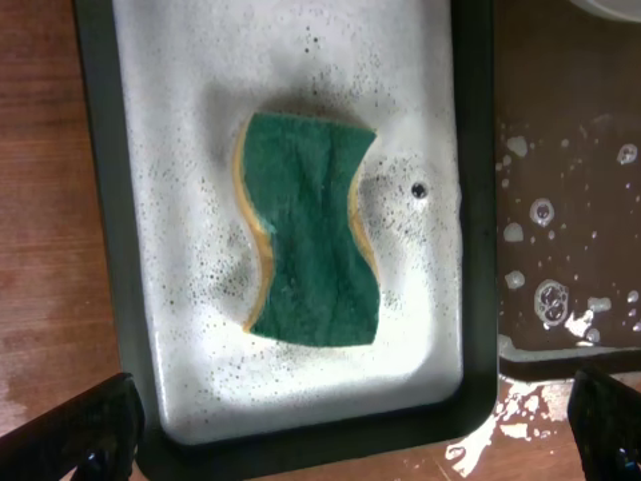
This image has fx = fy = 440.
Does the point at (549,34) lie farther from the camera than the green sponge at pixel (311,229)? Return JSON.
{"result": true}
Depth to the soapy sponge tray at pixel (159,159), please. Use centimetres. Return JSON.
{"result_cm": 22.9}
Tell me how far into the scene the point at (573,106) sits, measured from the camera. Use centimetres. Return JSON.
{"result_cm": 26.1}
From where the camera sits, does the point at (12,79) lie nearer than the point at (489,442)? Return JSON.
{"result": true}
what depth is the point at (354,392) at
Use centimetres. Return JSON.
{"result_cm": 25.6}
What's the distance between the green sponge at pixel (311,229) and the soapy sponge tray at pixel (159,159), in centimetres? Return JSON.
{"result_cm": 8.6}
